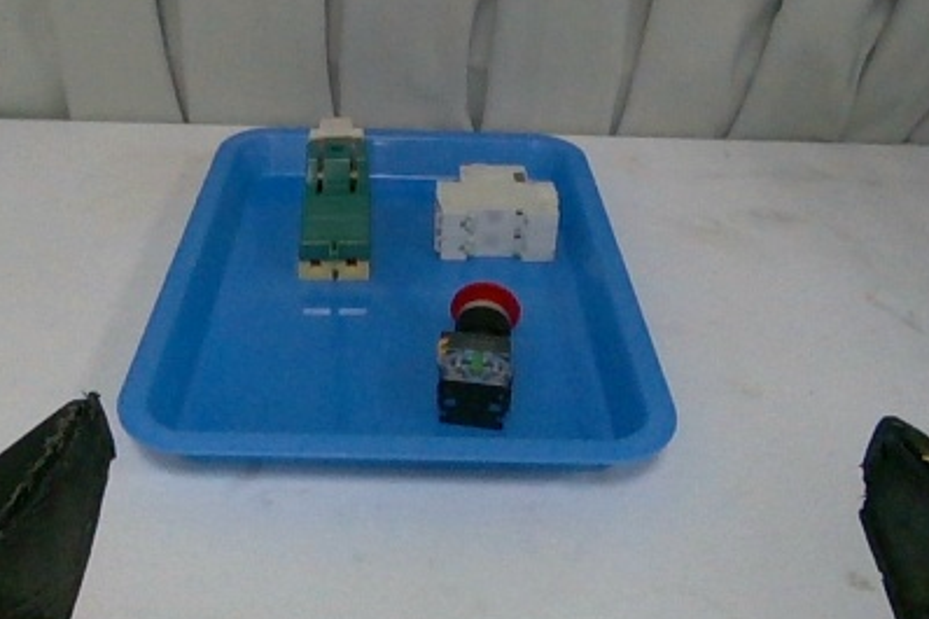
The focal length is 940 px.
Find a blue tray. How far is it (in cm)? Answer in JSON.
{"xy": [253, 363], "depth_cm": 51.5}
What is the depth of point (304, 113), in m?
0.746
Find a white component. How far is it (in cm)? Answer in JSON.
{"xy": [493, 216], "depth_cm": 58.3}
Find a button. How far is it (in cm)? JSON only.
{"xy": [477, 363], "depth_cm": 46.3}
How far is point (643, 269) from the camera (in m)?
0.602
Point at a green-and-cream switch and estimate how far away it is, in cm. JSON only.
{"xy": [334, 202], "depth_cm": 59.3}
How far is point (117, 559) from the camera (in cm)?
40.2
